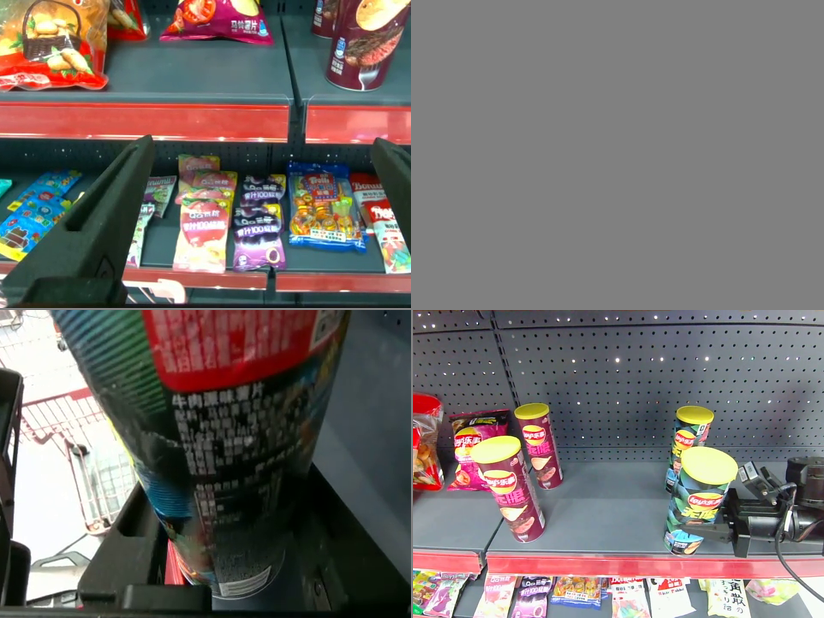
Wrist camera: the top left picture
Input: Can I get the width of the sachets at (326, 209), in cm? Leave out the unit.
Output: 15.1
Input: What's the range from the camera to the sachets at (326, 209), in cm? Leave out the unit.
Output: 64.3
